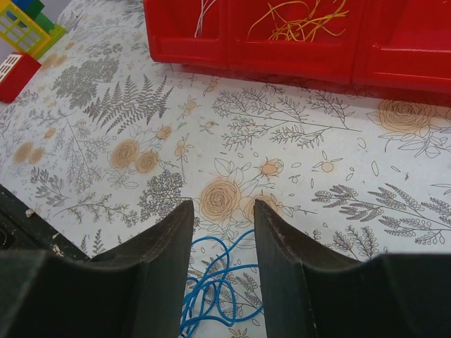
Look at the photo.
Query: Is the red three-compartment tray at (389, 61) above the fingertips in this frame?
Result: Yes.
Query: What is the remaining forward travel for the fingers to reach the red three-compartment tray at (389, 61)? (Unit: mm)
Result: 110 mm or so.
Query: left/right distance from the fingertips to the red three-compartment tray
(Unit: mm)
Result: Maybe 121 mm to the right.
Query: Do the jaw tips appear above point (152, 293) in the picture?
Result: Yes.
